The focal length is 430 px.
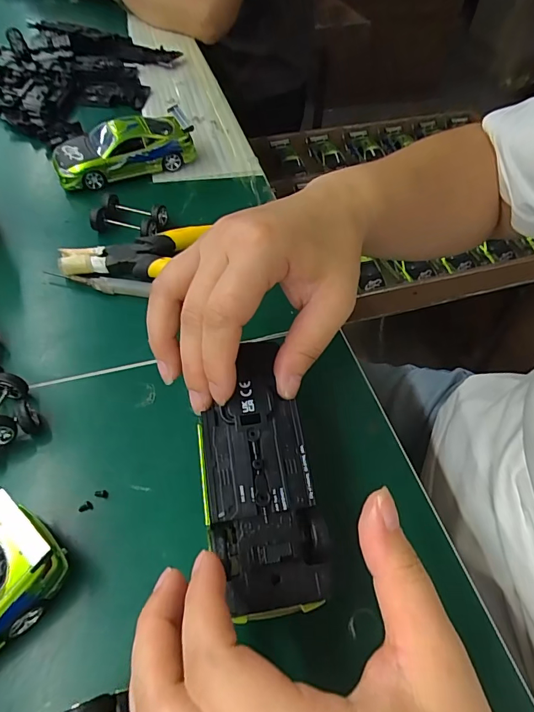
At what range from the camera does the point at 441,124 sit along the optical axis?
0.935m

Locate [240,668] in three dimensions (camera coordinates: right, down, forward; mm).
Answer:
(-8, 91, 125)

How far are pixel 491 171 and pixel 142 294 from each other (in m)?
0.271

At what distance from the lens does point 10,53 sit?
52.6 centimetres

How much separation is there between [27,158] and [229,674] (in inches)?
19.26

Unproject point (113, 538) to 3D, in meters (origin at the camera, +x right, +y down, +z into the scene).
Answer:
(-0.082, 0.097, 0.228)

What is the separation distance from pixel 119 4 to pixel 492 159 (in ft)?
2.040

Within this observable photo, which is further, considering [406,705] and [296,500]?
[296,500]

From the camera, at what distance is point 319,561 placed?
0.188 meters

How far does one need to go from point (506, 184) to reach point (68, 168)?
357 mm

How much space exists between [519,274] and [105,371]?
63.5cm

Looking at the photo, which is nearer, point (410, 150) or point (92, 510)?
point (92, 510)

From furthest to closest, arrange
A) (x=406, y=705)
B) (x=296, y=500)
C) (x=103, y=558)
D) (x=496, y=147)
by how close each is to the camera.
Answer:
(x=496, y=147)
(x=103, y=558)
(x=296, y=500)
(x=406, y=705)

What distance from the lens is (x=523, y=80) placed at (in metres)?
2.118

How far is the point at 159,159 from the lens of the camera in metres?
0.403

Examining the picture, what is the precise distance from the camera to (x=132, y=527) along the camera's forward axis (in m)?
0.231

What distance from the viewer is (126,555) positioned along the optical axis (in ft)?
0.736

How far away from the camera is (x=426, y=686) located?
0.435 feet

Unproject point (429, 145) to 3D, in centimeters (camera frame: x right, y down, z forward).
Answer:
(12.1, -15.6, 31.8)

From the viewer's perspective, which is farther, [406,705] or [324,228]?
[324,228]

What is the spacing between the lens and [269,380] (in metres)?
0.224

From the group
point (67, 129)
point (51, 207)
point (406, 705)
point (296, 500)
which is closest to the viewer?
point (406, 705)

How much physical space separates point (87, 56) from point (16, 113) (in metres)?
0.144
